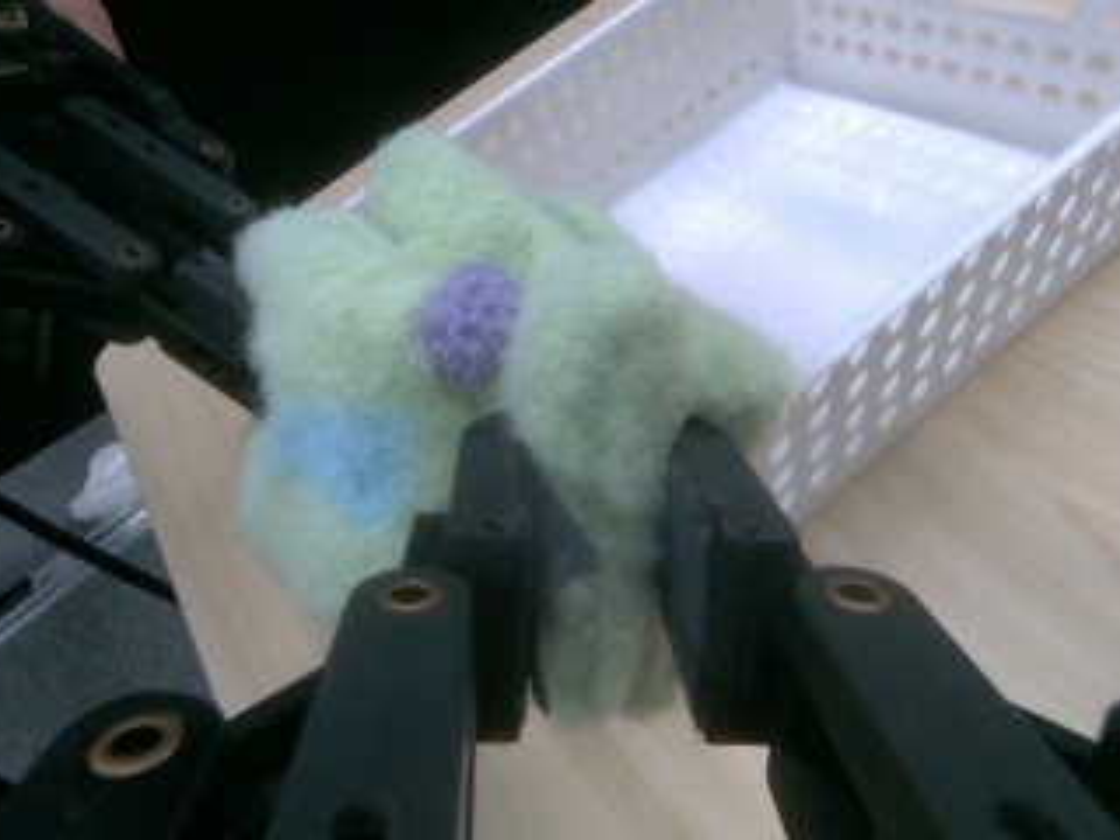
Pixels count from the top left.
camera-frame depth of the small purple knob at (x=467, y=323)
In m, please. I'd estimate 0.098 metres.
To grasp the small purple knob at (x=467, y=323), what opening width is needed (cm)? Somewhere near 1.2 centimetres.
